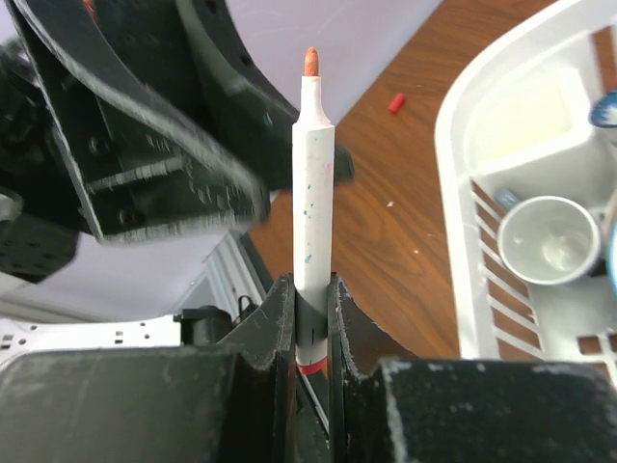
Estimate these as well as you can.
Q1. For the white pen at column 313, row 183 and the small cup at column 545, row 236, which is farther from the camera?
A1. The small cup.

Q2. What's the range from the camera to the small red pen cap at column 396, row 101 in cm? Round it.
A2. About 59 cm.

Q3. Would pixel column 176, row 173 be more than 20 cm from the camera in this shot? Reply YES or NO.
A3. NO.

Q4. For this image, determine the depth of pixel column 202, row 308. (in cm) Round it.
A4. About 47 cm.

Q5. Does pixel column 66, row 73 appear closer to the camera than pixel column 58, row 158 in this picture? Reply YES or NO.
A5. YES.

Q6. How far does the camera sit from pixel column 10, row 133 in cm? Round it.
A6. About 20 cm.

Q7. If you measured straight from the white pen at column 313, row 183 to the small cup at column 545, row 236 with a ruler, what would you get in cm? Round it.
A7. About 31 cm.

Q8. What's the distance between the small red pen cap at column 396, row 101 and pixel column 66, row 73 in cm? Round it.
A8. About 52 cm.

